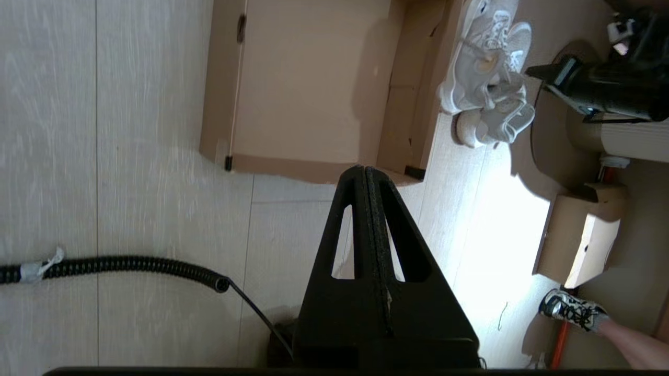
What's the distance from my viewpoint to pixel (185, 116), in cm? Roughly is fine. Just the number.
44
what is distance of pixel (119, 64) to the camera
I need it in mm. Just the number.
385
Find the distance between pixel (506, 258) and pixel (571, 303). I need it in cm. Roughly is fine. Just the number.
47
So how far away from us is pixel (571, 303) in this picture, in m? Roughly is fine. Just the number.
1.24
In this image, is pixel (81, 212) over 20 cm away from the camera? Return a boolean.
True
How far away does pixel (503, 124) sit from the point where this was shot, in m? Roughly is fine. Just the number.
0.66
